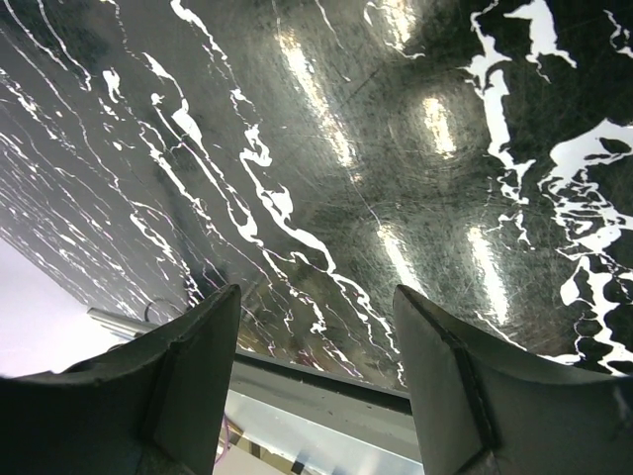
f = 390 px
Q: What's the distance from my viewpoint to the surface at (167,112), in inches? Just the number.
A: 7.8
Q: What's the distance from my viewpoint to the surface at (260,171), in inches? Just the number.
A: 7.7
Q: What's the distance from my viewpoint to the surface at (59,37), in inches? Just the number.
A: 7.7
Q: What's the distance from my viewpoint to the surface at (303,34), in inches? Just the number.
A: 5.2
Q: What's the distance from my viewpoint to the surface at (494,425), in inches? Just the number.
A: 2.6
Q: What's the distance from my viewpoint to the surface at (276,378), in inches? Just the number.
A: 18.3
